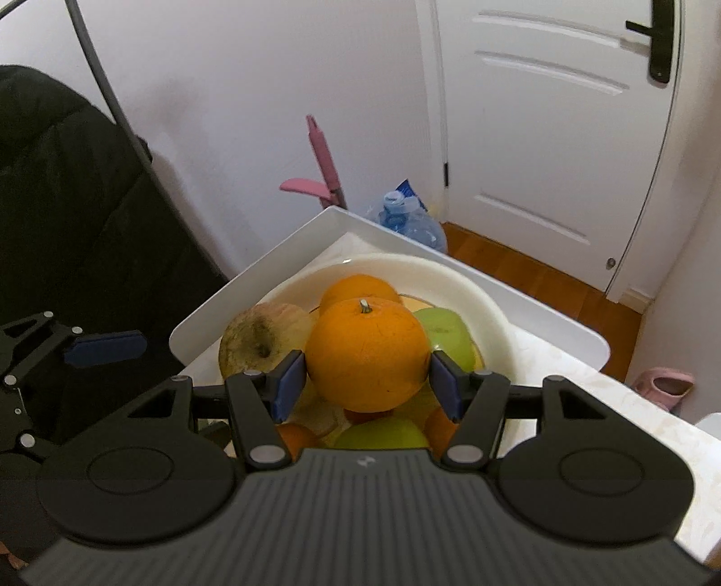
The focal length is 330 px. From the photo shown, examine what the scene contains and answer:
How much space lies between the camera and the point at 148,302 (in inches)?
19.07

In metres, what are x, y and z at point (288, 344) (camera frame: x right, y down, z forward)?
(-0.043, 0.038, 0.183)

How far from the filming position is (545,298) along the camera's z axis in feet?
3.712

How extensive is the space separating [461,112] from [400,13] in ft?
1.362

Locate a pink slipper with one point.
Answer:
(665, 386)

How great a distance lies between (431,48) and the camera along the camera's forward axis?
92.7cm

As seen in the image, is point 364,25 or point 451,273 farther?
point 364,25

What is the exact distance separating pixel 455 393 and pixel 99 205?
0.519 m

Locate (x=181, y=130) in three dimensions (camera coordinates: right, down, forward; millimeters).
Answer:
(-371, -297, 560)

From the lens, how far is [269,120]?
707mm

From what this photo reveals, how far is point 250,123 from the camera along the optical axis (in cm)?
67.4

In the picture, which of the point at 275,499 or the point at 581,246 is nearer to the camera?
the point at 275,499

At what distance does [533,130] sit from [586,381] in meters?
0.975

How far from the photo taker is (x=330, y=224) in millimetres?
317

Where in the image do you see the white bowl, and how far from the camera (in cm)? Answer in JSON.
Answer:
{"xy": [469, 289], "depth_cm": 23.1}

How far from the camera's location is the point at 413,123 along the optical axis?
1.108 metres

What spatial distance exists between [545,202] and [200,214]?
108.1 centimetres

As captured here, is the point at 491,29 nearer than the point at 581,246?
Yes

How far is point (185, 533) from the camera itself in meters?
0.033
